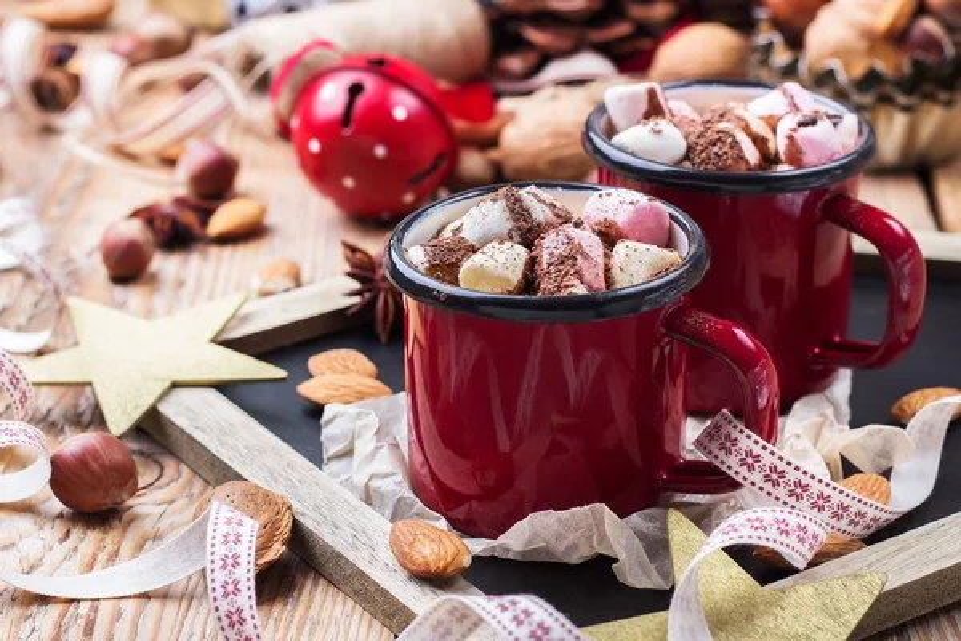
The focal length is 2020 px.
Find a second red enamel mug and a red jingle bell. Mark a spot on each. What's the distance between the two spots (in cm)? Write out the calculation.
Second red enamel mug: at (779, 252), depth ≈ 55.5 cm
Red jingle bell: at (372, 135), depth ≈ 71.1 cm
Offset across the image ≈ 12.9 cm
Depth offset = 71.1 − 55.5 = 15.6 cm
Distance = √(offset across the image² + depth offset²) = √(12.9² + 15.6²) = 20.2 cm
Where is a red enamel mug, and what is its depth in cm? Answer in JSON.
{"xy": [561, 385], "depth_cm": 49.2}
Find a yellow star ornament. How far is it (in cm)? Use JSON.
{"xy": [146, 356], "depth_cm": 59.5}
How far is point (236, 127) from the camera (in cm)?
86.3
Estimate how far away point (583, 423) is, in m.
0.499
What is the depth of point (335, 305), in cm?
63.0
